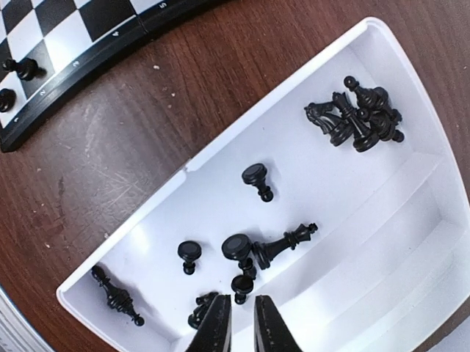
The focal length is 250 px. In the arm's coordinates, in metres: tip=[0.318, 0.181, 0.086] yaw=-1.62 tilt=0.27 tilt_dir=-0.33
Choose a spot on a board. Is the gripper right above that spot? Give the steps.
Board: pixel (72, 37)
Going straight down, the gripper lands at: (235, 250)
Gap right in the picture ≈ -0.102 m
Gap up in the picture ≈ 0.138 m
Picture right, in the arm's axes = (cos(yaw), sin(yaw)) = (cos(-1.62), sin(-1.62)) = (-0.049, -0.999)
Picture up, in the arm's axes = (-sin(yaw), cos(yaw)) = (0.999, -0.049)
Move = gap right * picture right + gap up * picture up = -0.102 * (-0.049, -0.999) + 0.138 * (0.999, -0.049) = (0.143, 0.095) m
New position = tip + move = (0.318, 0.181) + (0.143, 0.095) = (0.461, 0.276) m
Length of the move = sqrt(0.143^2 + 0.095^2) = 0.172 m
Lined up (within 0.02 m)? 0.172 >= 0.02, so no
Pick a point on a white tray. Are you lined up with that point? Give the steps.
White tray: pixel (380, 275)
Going straight down, the gripper lands at: (235, 250)
Gap right in the picture ≈ 0.126 m
Gap up in the picture ≈ -0.048 m
Picture right, in the arm's axes = (cos(yaw), sin(yaw)) = (cos(-1.62), sin(-1.62)) = (-0.049, -0.999)
Picture up, in the arm's axes = (-sin(yaw), cos(yaw)) = (0.999, -0.049)
Move = gap right * picture right + gap up * picture up = 0.126 * (-0.049, -0.999) + (-0.048) * (0.999, -0.049) = (-0.054, -0.124) m
New position = tip + move = (0.318, 0.181) + (-0.054, -0.124) = (0.264, 0.057) m
Length of the move = sqrt((-0.054)^2 + (-0.124)^2) = 0.135 m
Lined up (within 0.02 m)? 0.135 >= 0.02, so no
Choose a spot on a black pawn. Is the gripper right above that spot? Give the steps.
Black pawn: pixel (253, 176)
Going straight down, the gripper lands at: (235, 250)
Gap right in the picture ≈ 0.012 m
Gap up in the picture ≈ 0.045 m
Picture right, in the arm's axes = (cos(yaw), sin(yaw)) = (cos(-1.62), sin(-1.62)) = (-0.049, -0.999)
Picture up, in the arm's axes = (-sin(yaw), cos(yaw)) = (0.999, -0.049)
Move = gap right * picture right + gap up * picture up = 0.012 * (-0.049, -0.999) + 0.045 * (0.999, -0.049) = (0.044, -0.014) m
New position = tip + move = (0.318, 0.181) + (0.044, -0.014) = (0.362, 0.167) m
Length of the move = sqrt(0.044^2 + (-0.014)^2) = 0.046 m
Lined up (within 0.02 m)? 0.046 >= 0.02, so no
